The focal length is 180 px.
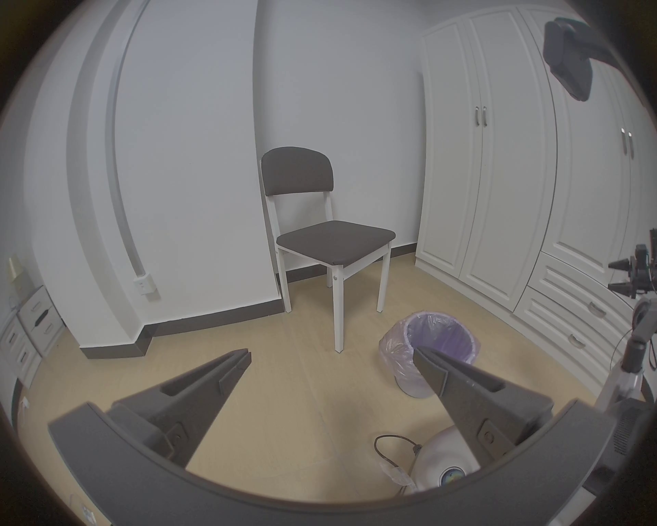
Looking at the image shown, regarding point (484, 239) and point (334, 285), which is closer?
point (334, 285)

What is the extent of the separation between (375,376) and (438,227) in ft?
3.25

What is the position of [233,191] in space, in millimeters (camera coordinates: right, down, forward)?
(-379, -294, 627)

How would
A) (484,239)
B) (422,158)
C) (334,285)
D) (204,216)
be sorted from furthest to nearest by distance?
1. (422,158)
2. (484,239)
3. (204,216)
4. (334,285)

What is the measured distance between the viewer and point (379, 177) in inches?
45.22

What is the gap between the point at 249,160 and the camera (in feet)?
1.97

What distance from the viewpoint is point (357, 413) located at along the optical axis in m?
0.47

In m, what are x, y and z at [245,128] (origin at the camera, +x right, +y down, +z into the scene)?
(-0.321, -0.527, 0.540)

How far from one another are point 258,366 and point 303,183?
2.634ft

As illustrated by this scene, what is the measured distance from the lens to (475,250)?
0.84 meters

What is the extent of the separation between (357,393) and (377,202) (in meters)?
1.16

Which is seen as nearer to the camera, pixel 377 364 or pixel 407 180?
pixel 377 364

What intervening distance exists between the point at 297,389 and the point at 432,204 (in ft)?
4.20

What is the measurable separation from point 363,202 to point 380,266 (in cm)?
51.2

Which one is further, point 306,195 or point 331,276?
point 331,276

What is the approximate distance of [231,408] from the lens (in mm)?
464

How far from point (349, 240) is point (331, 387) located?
53.4 cm

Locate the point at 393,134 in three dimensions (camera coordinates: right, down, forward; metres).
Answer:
(0.459, -0.929, 1.044)

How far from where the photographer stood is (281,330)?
813 mm

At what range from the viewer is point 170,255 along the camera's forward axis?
61.4 cm

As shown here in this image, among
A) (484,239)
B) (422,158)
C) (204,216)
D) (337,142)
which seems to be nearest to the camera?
(204,216)

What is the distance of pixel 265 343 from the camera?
0.74m

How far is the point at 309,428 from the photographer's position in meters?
0.43
